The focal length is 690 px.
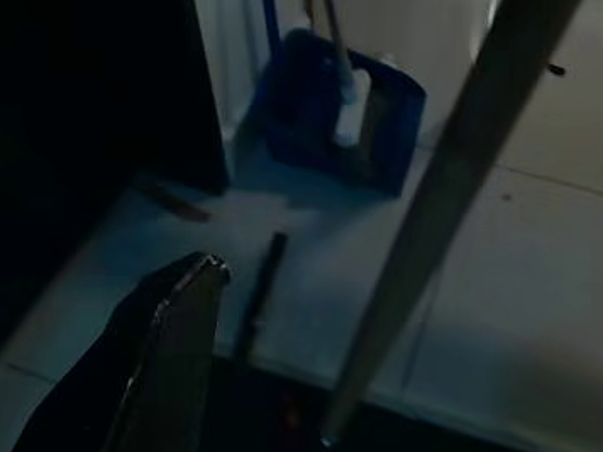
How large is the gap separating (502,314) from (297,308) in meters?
0.279

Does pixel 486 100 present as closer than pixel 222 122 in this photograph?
Yes

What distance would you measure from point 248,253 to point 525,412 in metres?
0.435

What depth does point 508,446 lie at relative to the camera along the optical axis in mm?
826

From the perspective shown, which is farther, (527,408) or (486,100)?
(527,408)

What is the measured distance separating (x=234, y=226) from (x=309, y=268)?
136 millimetres

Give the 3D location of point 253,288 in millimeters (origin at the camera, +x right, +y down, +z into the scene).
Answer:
(-64, 85, 983)

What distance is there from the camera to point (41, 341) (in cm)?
95.5

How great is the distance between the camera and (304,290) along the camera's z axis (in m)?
0.977

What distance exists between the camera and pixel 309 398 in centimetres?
87.9

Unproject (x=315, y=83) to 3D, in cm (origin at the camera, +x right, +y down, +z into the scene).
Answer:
(2.4, -22.7, 110.2)

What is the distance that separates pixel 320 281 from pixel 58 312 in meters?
0.351

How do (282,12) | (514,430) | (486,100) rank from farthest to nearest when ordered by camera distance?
(282,12) → (514,430) → (486,100)

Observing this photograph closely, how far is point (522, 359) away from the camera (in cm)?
89.5

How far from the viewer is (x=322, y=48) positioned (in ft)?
3.676

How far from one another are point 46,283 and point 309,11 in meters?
0.626

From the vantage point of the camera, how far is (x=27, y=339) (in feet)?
3.137

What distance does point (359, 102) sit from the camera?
106.0 cm

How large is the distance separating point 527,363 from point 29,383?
2.061 ft

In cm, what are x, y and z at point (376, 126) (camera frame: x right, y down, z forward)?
(12.3, -16.4, 112.4)

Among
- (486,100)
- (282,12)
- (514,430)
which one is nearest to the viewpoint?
(486,100)

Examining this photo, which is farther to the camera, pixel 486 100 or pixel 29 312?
pixel 29 312

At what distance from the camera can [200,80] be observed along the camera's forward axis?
0.920 m
